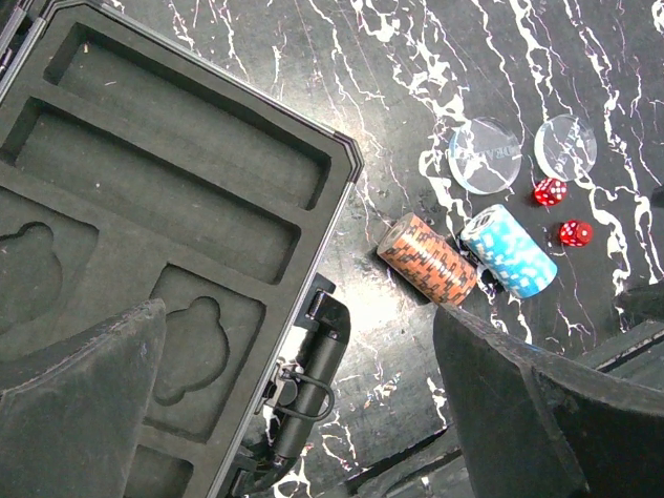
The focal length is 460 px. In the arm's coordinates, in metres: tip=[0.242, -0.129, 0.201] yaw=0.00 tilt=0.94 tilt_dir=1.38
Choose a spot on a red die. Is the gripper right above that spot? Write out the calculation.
Red die: pixel (549, 193)
Going straight down, the gripper lands at: (245, 294)
Gap right in the image ≈ 0.257 m
Gap up in the image ≈ 0.081 m
Image right, in the arm's axes = (cos(yaw), sin(yaw)) = (cos(0.00), sin(0.00)) = (1.000, 0.000)
Image up, in the arm's axes = (-sin(yaw), cos(yaw)) = (0.000, 1.000)
Move = gap right · image right + gap up · image up = 0.257 · (1.000, 0.000) + 0.081 · (0.000, 1.000) = (0.257, 0.081) m
Target = tip + move = (0.242, -0.129) + (0.257, 0.081) = (0.499, -0.048) m
Length of the move = √(0.257² + 0.081²) = 0.269 m
Lined up (within 0.02 m)? 0.269 ≥ 0.02, so no
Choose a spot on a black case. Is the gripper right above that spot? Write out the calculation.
Black case: pixel (128, 184)
Going straight down, the gripper lands at: (245, 294)
Gap right in the image ≈ -0.071 m
Gap up in the image ≈ 0.068 m
Image right, in the arm's axes = (cos(yaw), sin(yaw)) = (cos(0.00), sin(0.00)) = (1.000, 0.000)
Image up, in the arm's axes = (-sin(yaw), cos(yaw)) = (0.000, 1.000)
Move = gap right · image right + gap up · image up = -0.071 · (1.000, 0.000) + 0.068 · (0.000, 1.000) = (-0.071, 0.068) m
Target = tip + move = (0.242, -0.129) + (-0.071, 0.068) = (0.171, -0.061) m
Length of the move = √((-0.071)² + 0.068²) = 0.098 m
Lined up (within 0.02 m)? 0.098 ≥ 0.02, so no
